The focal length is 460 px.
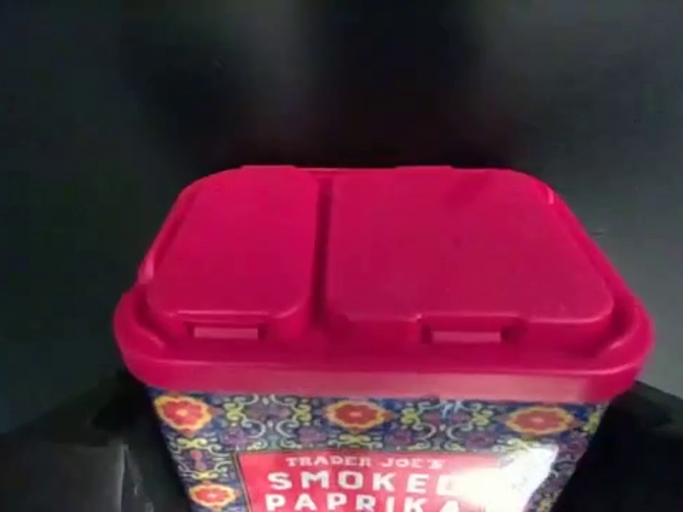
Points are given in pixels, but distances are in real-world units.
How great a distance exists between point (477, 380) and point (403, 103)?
46 millimetres

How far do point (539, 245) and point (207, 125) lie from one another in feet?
0.19

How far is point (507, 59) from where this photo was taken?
0.238 feet

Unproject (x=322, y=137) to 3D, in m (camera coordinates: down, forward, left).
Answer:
(-0.021, 0.082, 0.003)

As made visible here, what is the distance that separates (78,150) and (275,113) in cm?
3.9

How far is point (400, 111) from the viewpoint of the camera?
0.260 ft

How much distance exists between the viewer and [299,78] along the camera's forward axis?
0.08 metres

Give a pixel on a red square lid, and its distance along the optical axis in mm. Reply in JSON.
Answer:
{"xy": [382, 270], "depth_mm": 62}

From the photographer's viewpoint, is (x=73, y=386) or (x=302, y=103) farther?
(x=73, y=386)

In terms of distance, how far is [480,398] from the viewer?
5.9 centimetres

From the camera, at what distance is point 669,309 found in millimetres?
98

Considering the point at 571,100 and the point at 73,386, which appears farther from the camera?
the point at 73,386

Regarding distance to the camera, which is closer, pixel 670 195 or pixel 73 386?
pixel 670 195

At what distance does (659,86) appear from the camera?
0.240ft

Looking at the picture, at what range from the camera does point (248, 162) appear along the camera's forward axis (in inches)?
3.37

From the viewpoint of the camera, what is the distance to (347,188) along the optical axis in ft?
0.26

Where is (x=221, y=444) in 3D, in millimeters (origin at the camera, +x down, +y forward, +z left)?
(27, 64, 17)
